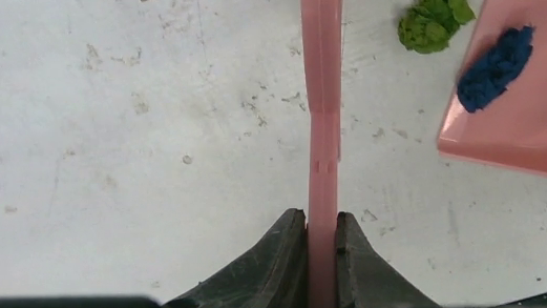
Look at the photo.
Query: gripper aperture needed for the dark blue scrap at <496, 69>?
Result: 1.0 inches or so.
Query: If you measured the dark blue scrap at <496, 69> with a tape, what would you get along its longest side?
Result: About 2.4 inches, I think.
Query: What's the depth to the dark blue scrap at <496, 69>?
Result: Looks like 11.4 inches.
